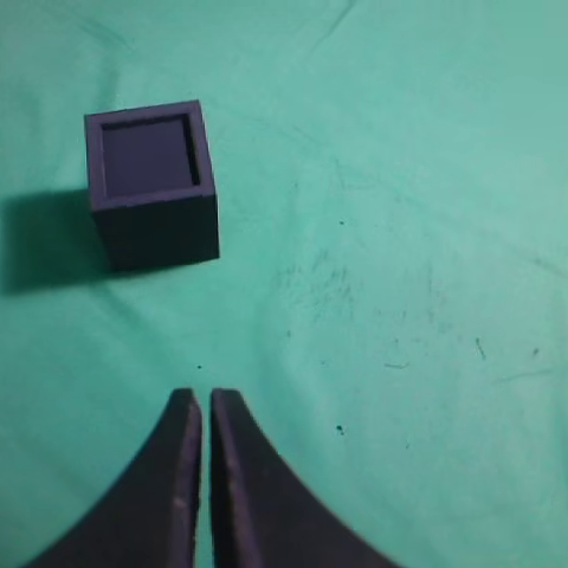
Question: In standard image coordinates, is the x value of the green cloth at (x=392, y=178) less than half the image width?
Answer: No

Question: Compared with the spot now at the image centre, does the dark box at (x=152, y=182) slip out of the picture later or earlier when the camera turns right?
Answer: Earlier

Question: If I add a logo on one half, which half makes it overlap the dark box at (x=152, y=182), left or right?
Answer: Left

